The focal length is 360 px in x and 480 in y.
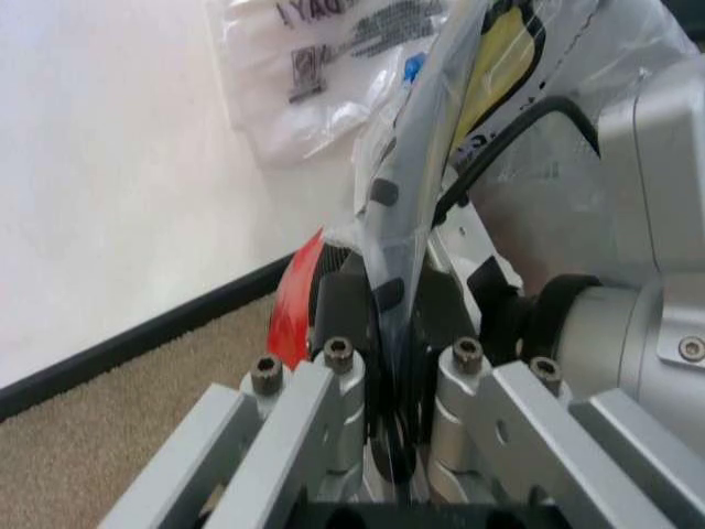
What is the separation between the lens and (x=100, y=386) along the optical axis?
539mm

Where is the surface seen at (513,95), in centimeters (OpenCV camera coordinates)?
(6.8, -5.3, 14.7)

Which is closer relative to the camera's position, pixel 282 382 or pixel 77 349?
pixel 282 382

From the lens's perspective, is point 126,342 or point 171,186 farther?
point 126,342

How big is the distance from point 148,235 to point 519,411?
1.539 ft

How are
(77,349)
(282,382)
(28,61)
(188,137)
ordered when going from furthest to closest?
(77,349)
(188,137)
(28,61)
(282,382)

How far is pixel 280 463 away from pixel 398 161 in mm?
69

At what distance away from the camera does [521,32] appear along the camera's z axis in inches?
5.22

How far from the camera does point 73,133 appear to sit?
1.109 feet

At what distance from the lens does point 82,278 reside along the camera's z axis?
0.439 m

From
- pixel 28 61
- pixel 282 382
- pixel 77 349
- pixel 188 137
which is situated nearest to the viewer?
pixel 282 382

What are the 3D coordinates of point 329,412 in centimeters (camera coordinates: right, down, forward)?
(-0.4, 2.3, 7.7)

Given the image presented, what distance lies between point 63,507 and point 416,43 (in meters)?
0.626

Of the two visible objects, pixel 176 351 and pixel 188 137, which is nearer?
pixel 188 137

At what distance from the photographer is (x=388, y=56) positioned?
1.339ft

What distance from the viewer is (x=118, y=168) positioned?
0.376 metres

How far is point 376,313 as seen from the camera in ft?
0.345

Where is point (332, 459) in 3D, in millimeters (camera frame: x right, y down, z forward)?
(-4, 33, 82)

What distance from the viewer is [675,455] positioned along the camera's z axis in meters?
0.064

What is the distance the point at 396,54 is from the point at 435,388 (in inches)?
14.90

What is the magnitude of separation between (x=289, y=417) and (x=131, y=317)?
538mm

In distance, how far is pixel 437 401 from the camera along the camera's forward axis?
0.090 m

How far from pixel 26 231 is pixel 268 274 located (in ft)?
0.955
